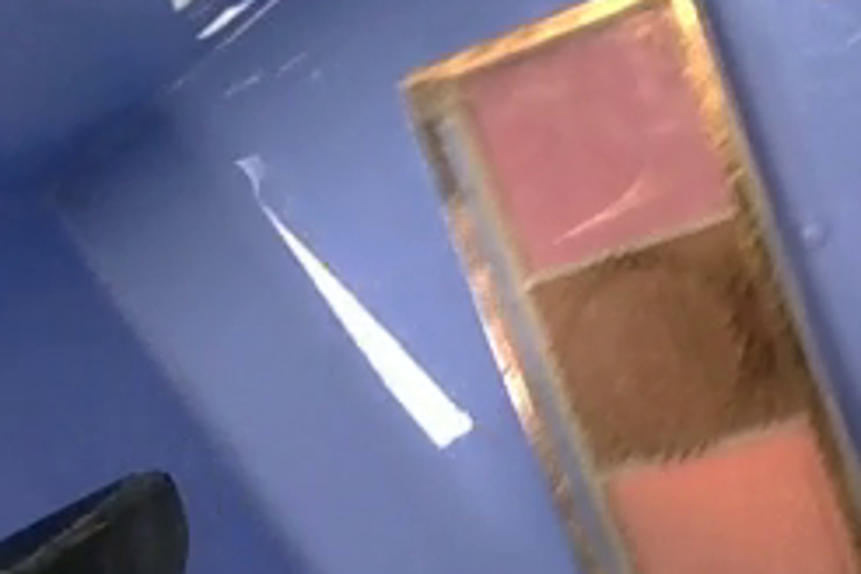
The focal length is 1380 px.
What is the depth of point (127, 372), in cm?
23.5
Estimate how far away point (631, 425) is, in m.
0.213
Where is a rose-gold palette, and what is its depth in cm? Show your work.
Position in the image: (589, 145)
Opposite edges: (512, 396), (794, 300)
Apparent size = √((794 - 512)² + (396 - 300)²) = 298 px
Physical size ≈ 4.7 cm
Depth = focal length · physical size / apparent size = 1380 · 4.7 / 298 = 21.8 cm
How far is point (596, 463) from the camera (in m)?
0.216
